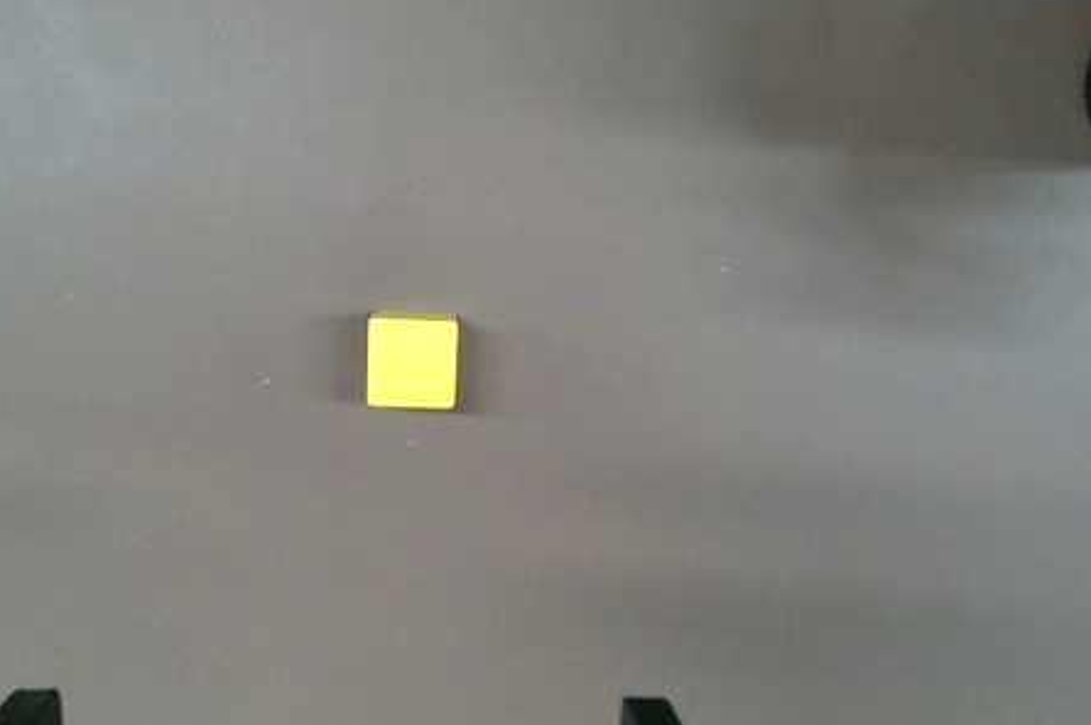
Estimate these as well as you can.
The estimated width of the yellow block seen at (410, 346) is 5 cm.
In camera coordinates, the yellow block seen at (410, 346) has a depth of 54 cm.
